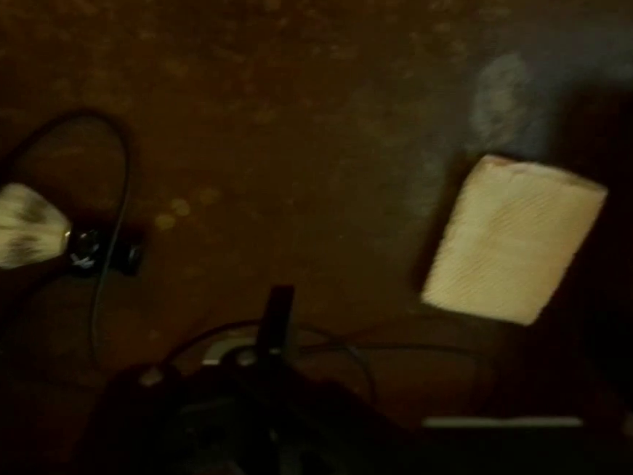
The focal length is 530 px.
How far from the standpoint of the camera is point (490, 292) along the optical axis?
0.46m

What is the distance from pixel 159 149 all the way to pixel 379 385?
0.972 ft

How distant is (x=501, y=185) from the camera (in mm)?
422

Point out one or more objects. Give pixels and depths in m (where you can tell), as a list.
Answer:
- black cable (412, 346)
- folded white cloth (514, 244): 0.450 m
- shaving brush (23, 229): 0.378 m

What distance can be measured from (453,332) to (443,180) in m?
0.15

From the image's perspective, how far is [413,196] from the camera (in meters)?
0.44

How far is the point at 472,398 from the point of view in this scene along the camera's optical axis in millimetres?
538

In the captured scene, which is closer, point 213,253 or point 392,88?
point 392,88

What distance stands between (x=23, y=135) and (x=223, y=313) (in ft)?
0.66

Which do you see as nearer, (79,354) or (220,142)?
(220,142)

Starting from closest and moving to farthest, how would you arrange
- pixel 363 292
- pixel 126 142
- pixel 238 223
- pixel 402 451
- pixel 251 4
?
1. pixel 402 451
2. pixel 251 4
3. pixel 126 142
4. pixel 238 223
5. pixel 363 292

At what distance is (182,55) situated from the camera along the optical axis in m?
0.38

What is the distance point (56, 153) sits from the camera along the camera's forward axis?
395mm

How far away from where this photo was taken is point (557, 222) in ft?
1.44

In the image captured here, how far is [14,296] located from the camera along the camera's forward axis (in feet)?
1.41

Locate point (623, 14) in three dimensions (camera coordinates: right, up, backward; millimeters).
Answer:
(241, 176, -409)

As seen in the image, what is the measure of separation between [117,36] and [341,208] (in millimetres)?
204

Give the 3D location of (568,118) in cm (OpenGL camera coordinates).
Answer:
(21.0, 9.9, -43.4)
